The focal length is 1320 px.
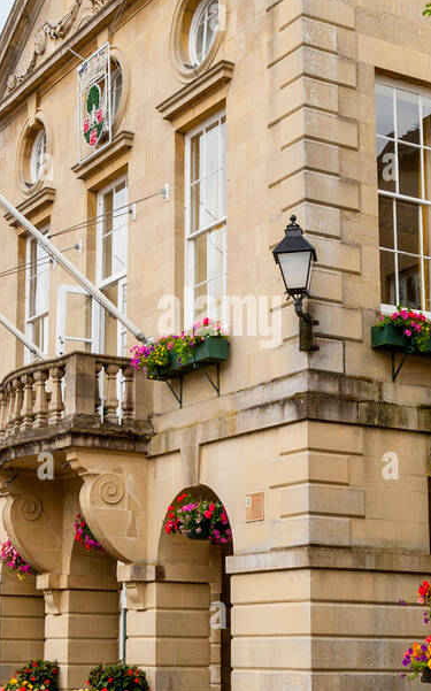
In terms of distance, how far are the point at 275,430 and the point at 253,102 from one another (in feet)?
13.6

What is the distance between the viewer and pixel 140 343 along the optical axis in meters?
17.8

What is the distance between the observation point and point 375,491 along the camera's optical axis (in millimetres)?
14684

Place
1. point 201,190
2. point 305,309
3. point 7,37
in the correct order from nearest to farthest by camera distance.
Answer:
point 305,309 → point 201,190 → point 7,37

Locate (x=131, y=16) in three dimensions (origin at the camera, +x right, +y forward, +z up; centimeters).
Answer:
(-124, 1954, 484)

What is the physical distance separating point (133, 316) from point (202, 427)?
117 inches

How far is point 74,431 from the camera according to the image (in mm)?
16784

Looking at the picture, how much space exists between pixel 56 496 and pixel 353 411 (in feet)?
21.4

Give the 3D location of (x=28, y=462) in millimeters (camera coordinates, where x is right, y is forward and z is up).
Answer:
(-2593, 18230, -1623)

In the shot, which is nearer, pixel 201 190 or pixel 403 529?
pixel 403 529

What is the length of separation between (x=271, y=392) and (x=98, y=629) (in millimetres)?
6277

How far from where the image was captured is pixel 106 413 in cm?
1724

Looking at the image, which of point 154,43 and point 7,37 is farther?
point 7,37

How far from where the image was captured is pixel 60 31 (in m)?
21.7

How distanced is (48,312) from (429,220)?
25.3 ft

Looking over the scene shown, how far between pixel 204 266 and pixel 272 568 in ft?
15.2

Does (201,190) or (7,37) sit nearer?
(201,190)

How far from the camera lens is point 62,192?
69.5ft

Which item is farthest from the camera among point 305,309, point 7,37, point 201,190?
point 7,37

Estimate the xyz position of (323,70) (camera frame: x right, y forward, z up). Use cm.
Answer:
(125, 1532, 318)

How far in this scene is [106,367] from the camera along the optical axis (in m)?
17.7

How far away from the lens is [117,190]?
65.0 feet

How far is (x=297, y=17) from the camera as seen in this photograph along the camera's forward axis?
15.4 m
